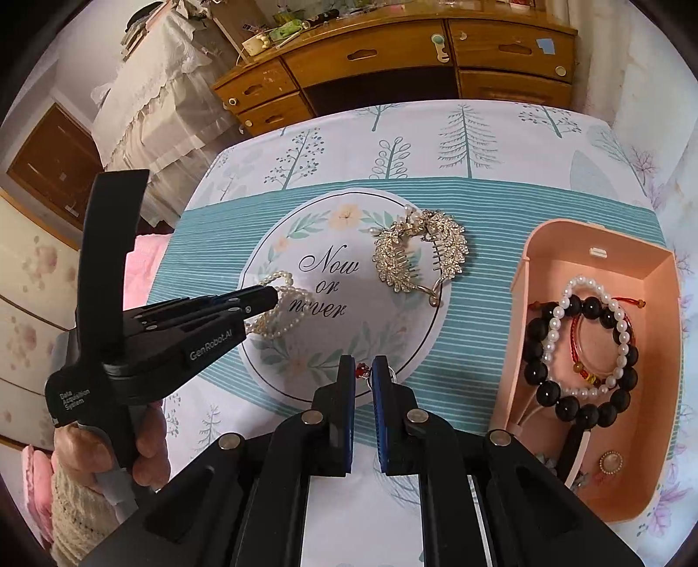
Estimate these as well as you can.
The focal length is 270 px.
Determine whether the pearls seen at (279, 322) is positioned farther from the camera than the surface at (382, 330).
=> Yes
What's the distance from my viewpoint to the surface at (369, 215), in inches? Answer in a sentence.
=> From where the picture was taken, the surface at (369, 215) is about 9.2 in away.
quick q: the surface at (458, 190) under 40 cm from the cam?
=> Yes
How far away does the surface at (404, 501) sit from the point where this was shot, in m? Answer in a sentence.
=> The distance between the lens and the surface at (404, 501) is 0.143 m.
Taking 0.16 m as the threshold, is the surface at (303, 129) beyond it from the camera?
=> Yes
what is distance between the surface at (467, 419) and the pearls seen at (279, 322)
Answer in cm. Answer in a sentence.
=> The actual distance between the surface at (467, 419) and the pearls seen at (279, 322) is close to 16.8 cm.
